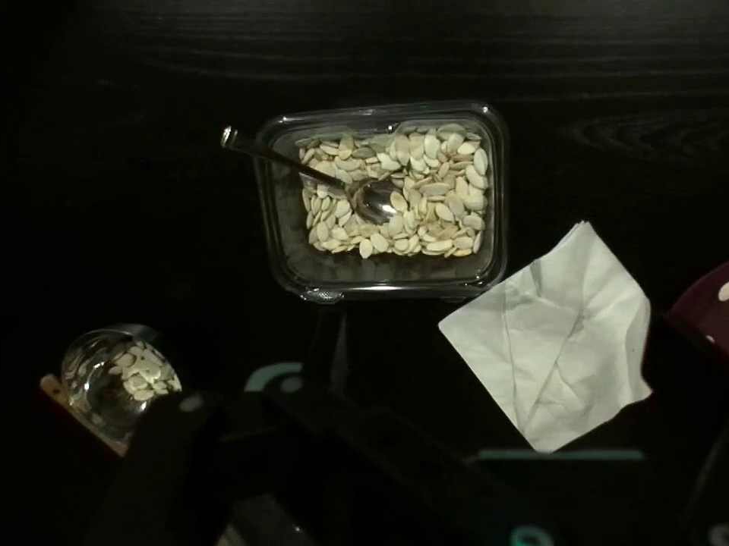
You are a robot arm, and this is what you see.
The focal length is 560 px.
point <55, 375> depth (from camera) = 24 in
camera depth of point <535, 280> = 18 in
dist point <309, 331> to point <55, 375> = 12 in
range to point <282, 341> = 21 in
real distance point <282, 341> to point <64, 207> = 9 in
3D distance between point <670, 87> and point <472, 114> = 6 in
